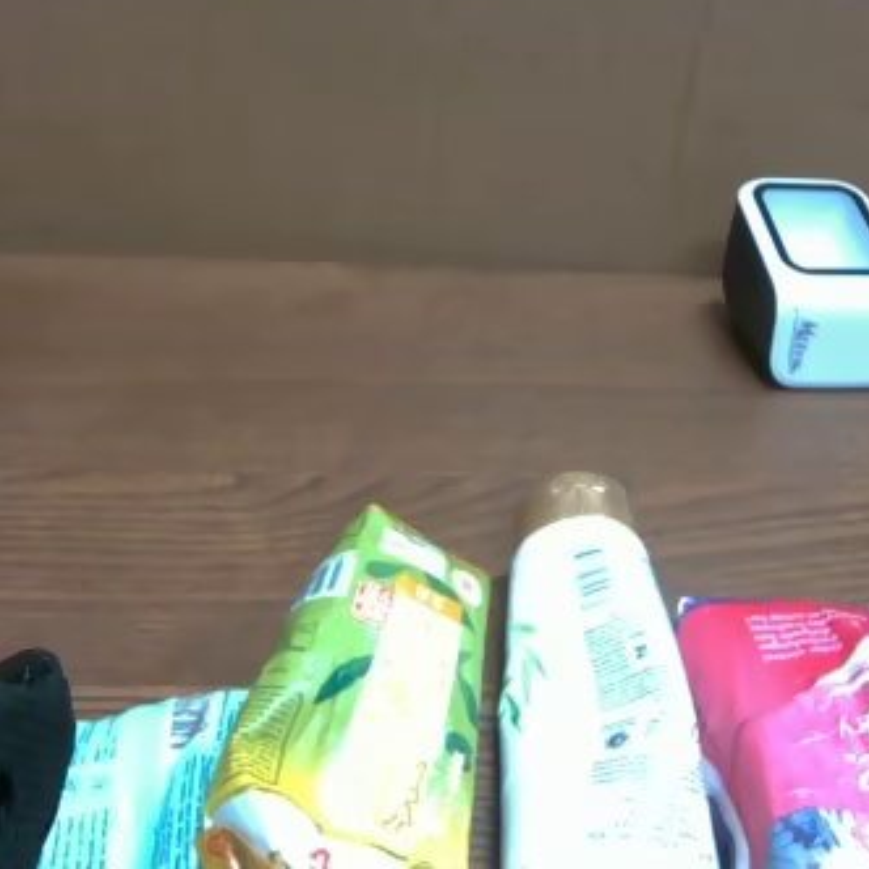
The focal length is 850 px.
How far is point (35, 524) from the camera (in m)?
0.359
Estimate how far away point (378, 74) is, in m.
0.563
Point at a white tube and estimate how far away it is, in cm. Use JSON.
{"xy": [600, 786], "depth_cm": 22.8}
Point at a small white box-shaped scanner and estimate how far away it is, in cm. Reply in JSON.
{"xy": [817, 278], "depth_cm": 48.0}
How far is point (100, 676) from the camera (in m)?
0.295
